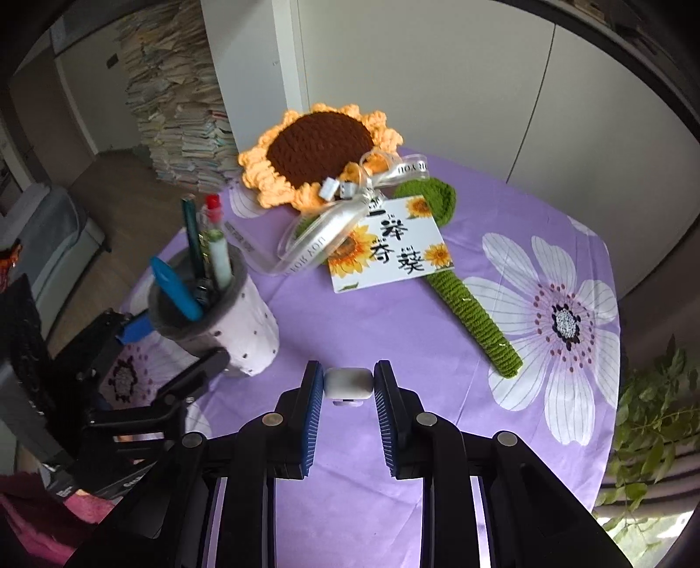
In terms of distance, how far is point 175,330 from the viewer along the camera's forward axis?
0.13 meters

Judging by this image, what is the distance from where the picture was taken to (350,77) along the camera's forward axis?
0.46 metres

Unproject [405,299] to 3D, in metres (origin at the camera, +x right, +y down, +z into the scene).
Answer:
(0.054, 0.001, 0.247)

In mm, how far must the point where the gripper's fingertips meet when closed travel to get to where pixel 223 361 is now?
83

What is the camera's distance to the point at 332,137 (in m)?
0.27

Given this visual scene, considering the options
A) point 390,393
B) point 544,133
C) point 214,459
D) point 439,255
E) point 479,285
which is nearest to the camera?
point 214,459

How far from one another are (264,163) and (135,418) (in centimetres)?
29.4

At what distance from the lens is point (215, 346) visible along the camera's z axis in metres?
0.15

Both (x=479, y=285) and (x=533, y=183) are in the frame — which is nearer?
(x=479, y=285)

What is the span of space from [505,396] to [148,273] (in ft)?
1.36

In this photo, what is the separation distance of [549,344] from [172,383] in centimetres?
32.1

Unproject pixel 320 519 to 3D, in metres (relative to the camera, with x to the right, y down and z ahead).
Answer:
(-0.021, 0.170, 0.155)

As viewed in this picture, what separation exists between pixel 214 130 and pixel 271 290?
947 millimetres

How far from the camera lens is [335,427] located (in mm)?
193

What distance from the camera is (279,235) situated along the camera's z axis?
0.29 m

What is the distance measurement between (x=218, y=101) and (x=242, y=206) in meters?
0.70

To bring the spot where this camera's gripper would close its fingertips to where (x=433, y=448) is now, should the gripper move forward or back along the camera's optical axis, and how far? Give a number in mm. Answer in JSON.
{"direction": "back", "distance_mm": 64}

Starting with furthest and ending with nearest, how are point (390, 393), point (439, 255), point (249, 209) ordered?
point (249, 209) → point (439, 255) → point (390, 393)

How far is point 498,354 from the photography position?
0.20 meters

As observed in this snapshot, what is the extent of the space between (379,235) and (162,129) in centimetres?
135.3

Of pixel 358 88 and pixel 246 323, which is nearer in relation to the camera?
pixel 246 323

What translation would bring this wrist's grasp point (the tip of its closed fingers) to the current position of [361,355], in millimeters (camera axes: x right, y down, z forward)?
(10, 11, 93)

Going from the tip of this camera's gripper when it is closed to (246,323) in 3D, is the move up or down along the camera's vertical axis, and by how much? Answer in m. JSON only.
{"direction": "up", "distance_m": 0.021}

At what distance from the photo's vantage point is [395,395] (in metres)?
0.09

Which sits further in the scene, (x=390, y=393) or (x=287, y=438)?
(x=390, y=393)

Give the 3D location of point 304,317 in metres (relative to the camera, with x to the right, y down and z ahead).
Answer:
(-0.039, 0.017, 0.241)

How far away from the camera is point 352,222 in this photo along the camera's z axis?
0.748ft
